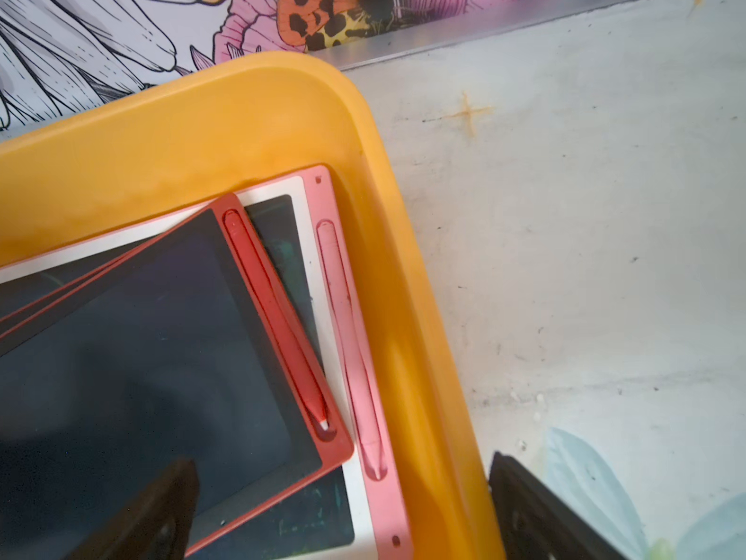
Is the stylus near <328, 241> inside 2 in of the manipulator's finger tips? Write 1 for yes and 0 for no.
0
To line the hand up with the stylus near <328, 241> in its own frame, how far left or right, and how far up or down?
left: 0.4 in, up: 1.2 in
